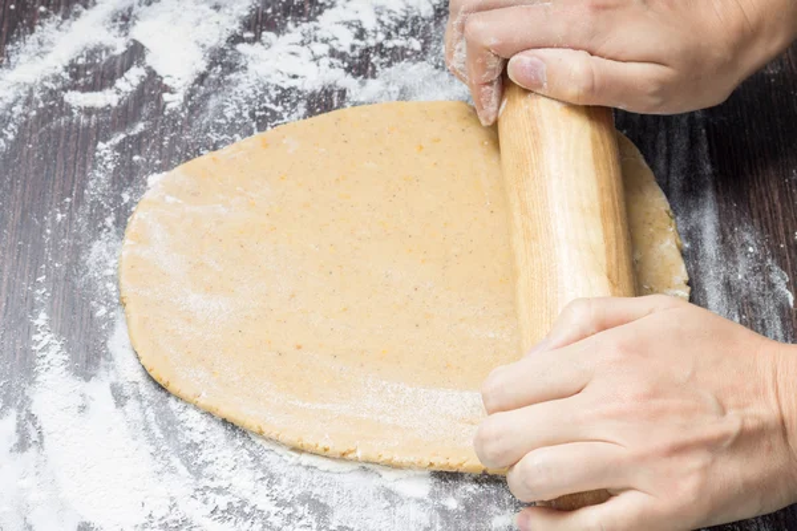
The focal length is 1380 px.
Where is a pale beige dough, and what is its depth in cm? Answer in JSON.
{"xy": [347, 282], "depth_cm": 56.8}
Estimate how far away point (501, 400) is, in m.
0.479
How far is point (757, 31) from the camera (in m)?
0.579
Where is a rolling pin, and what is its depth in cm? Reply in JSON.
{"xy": [562, 215], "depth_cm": 53.3}
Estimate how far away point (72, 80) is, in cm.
64.1
